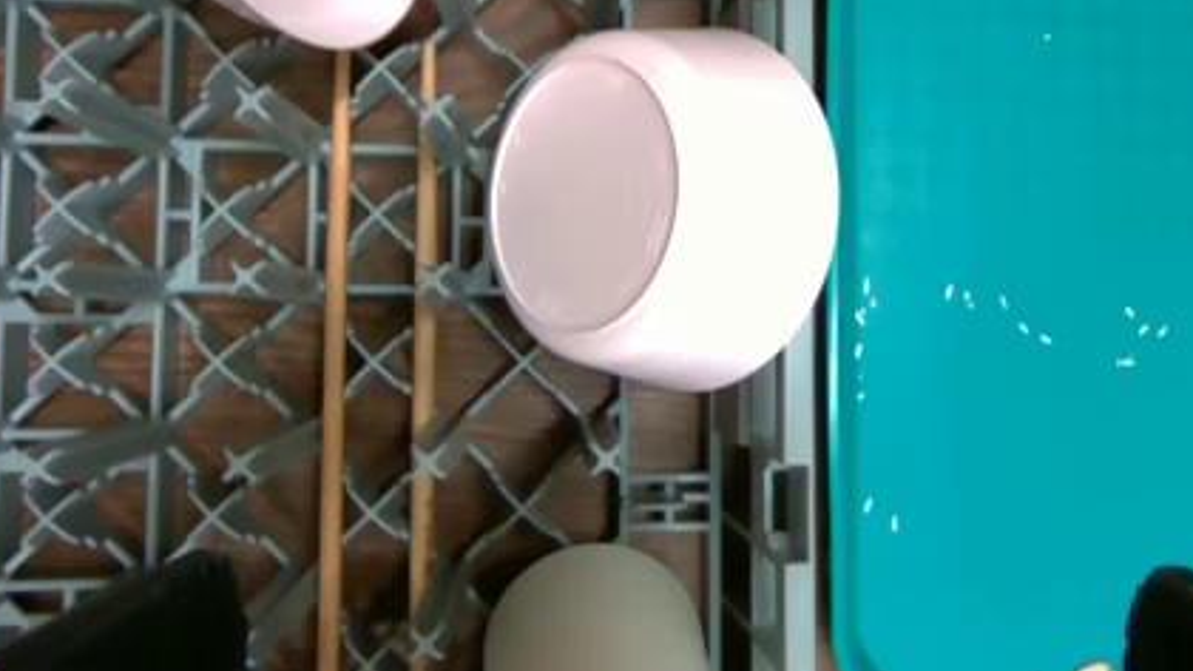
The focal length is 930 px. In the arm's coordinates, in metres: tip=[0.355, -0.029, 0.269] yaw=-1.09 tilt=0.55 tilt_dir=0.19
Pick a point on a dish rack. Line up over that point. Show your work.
Dish rack: at (774, 444)
Where the gripper would land: (571, 408)
Offset right in the image ~ 0.059 m
Offset up in the image ~ -0.005 m
Image right, in the arm's axes = (cos(yaw), sin(yaw)) = (cos(-1.09), sin(-1.09)) = (0.462, -0.887)
Image up, in the arm's axes = (-sin(yaw), cos(yaw)) = (0.887, 0.462)
Move = offset right * image right + offset up * image up = 0.059 * (0.462, -0.887) + (-0.005) * (0.887, 0.462) = (0.023, -0.055) m
Goal = tip + move = (0.355, -0.029) + (0.023, -0.055) = (0.378, -0.084) m
Distance to move = sqrt(0.023**2 + (-0.055)**2) = 0.060 m
Lined up before moving (within 0.02 m)? 0.060 >= 0.02, so no
